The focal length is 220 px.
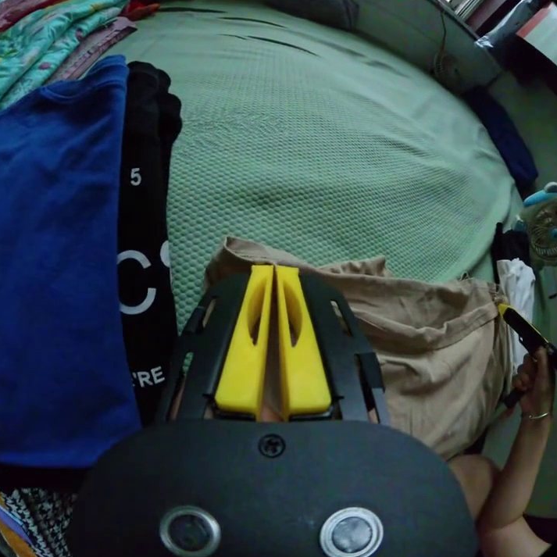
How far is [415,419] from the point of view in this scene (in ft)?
1.047

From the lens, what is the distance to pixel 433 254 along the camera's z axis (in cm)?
40.3

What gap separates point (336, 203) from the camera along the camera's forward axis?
0.349 m

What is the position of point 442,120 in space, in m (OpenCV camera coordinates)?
(0.742, -0.709, 0.666)

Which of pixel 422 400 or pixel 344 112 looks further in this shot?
pixel 344 112

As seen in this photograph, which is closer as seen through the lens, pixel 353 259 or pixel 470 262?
pixel 353 259

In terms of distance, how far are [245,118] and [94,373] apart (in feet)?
1.441

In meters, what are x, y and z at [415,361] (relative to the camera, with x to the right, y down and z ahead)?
(0.250, 0.150, 0.339)

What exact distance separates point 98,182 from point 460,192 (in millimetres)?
822

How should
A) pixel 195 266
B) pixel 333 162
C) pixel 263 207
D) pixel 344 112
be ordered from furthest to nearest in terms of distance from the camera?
pixel 344 112
pixel 333 162
pixel 263 207
pixel 195 266

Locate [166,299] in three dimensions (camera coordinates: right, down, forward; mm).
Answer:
(-103, 19, 185)

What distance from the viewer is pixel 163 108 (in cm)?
16.9

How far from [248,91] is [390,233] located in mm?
419

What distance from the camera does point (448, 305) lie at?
0.359 m

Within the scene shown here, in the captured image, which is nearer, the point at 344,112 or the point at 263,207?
the point at 263,207

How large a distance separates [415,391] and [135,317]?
45.1cm

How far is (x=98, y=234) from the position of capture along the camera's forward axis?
0.447 feet

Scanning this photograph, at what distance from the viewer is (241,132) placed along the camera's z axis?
32.9 cm

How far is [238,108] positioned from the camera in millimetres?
344

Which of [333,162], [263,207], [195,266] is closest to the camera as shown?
[195,266]

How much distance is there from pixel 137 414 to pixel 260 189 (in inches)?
12.64

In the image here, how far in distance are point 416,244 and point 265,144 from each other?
35.1 centimetres

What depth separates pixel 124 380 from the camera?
0.502 ft
